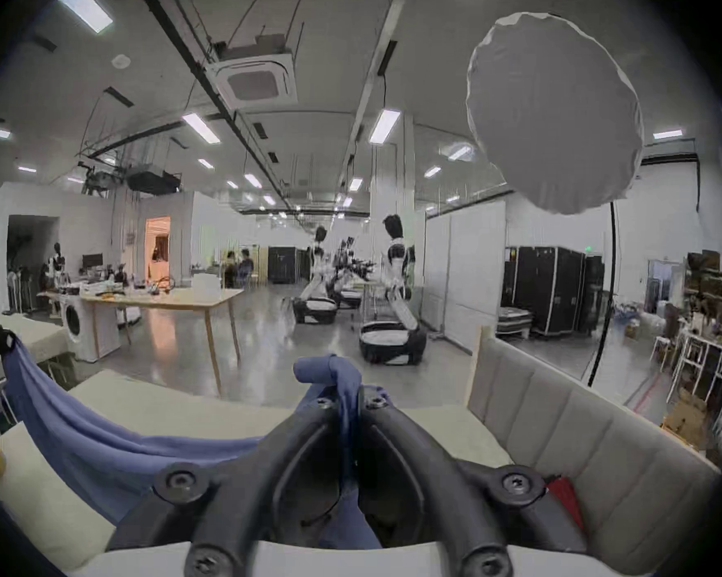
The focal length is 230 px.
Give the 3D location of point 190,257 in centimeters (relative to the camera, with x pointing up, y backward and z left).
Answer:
(91.0, -542.1, 482.0)

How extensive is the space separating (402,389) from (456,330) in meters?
1.39

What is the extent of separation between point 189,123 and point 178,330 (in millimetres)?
3495

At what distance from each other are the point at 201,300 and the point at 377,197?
4.85 m

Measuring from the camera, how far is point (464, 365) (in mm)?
2315

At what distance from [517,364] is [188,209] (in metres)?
7.64

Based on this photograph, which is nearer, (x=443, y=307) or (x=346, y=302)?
(x=443, y=307)

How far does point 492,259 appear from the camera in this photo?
7.515 ft

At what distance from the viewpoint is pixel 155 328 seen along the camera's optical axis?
2769 millimetres

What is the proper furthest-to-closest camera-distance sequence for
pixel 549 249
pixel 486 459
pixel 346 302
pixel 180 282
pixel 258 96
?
pixel 180 282
pixel 346 302
pixel 549 249
pixel 258 96
pixel 486 459

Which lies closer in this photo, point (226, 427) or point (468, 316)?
point (226, 427)

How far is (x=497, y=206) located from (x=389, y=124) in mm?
2474

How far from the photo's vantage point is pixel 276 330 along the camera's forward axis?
3.33 meters

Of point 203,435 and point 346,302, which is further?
point 346,302

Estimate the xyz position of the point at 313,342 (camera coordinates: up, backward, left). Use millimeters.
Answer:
(-703, -2966, 614)

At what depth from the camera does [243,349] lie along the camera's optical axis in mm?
2546

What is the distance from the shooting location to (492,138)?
2.772 ft

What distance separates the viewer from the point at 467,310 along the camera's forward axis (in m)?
2.69

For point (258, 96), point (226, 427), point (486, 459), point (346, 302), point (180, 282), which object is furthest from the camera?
point (180, 282)

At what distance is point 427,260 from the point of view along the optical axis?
3745 mm

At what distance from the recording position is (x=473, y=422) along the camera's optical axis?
31.01 inches

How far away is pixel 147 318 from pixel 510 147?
5.36 metres

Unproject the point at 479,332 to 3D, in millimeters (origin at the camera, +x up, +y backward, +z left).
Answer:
(-187, -920, -517)
